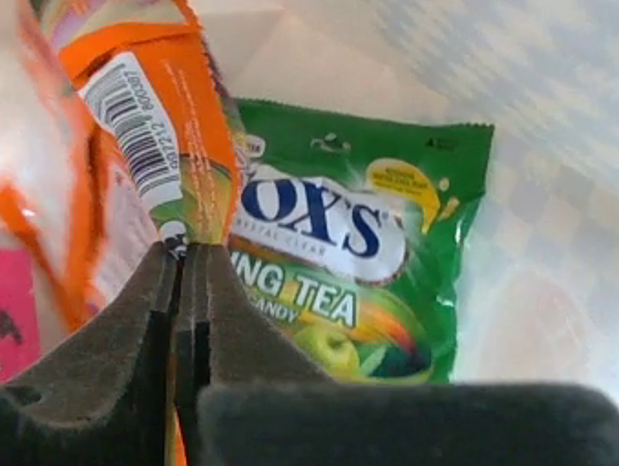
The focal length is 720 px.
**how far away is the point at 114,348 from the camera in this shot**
Roughly 8.9 centimeters.

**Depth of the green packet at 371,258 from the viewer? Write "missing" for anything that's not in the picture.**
Roughly 27.8 centimeters from the viewpoint.

